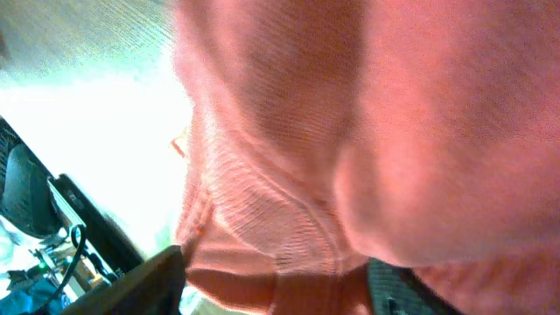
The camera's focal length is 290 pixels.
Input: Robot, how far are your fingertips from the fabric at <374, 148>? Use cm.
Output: 4.9 centimetres
